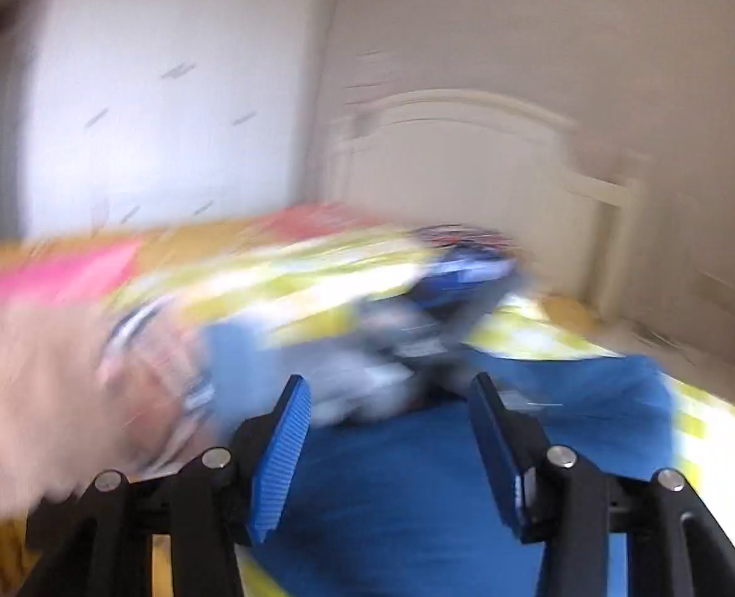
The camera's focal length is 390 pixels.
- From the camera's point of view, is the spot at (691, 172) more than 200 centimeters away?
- nope
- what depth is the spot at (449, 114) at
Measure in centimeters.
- 143.8 centimeters
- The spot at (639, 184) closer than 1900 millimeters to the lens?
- yep
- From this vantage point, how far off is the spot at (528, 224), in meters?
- 1.289 meters
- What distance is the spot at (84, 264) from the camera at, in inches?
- 30.4 inches
